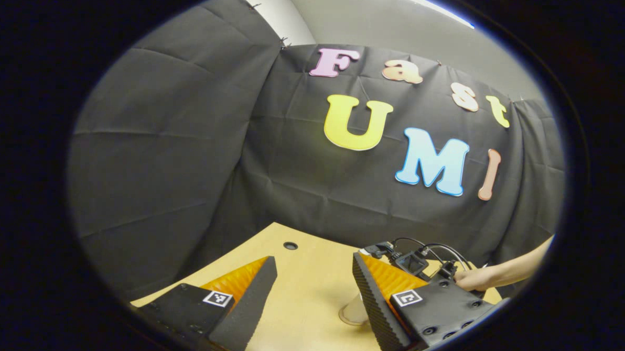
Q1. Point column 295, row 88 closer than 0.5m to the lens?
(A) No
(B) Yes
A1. (A)

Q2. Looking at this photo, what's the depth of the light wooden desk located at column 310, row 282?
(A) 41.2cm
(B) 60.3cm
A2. (A)

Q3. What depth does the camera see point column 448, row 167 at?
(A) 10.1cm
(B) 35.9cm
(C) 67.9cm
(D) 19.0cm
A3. (C)

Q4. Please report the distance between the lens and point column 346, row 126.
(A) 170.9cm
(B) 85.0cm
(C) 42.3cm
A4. (B)

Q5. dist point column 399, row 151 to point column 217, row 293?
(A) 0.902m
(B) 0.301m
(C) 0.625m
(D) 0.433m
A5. (A)

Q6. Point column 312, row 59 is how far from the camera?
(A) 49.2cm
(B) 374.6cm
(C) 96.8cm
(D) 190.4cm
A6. (C)

